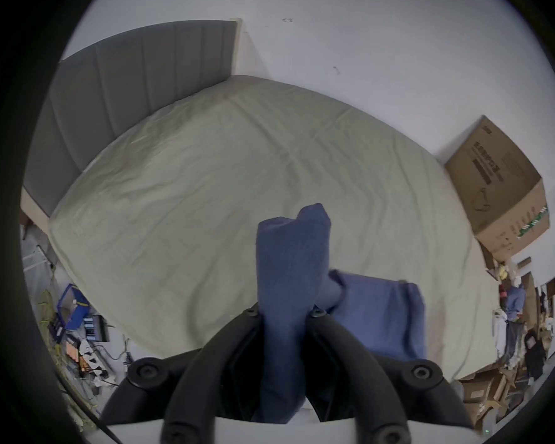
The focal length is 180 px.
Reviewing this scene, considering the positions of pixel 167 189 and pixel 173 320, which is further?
pixel 167 189

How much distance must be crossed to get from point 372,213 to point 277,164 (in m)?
0.254

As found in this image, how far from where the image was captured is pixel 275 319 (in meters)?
0.087

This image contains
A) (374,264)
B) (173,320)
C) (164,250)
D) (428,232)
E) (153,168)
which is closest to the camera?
(173,320)

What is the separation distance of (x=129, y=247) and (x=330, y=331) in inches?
13.13

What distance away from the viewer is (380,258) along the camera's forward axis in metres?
0.318

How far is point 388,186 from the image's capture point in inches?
17.72

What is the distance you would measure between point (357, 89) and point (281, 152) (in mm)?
763

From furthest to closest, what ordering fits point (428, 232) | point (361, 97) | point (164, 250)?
point (361, 97) → point (428, 232) → point (164, 250)

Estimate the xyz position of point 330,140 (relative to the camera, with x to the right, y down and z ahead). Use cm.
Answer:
(16.7, -26.3, 51.2)

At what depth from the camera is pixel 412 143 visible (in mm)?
755

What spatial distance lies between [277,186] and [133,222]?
30.1cm

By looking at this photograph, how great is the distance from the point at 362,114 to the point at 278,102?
476 mm

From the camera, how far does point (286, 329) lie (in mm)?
83

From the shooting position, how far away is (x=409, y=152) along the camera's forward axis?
2.137ft

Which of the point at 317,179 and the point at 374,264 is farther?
the point at 317,179

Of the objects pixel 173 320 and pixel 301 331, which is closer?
pixel 301 331

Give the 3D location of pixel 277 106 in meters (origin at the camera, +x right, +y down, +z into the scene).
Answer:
(-0.005, -0.448, 0.591)

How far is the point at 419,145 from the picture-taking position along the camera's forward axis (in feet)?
2.590

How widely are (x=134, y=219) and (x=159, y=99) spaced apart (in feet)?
1.733

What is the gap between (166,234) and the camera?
10.59 inches

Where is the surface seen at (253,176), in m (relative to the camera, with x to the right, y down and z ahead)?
(-0.051, -0.099, 0.370)

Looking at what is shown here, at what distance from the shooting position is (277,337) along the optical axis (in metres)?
0.081
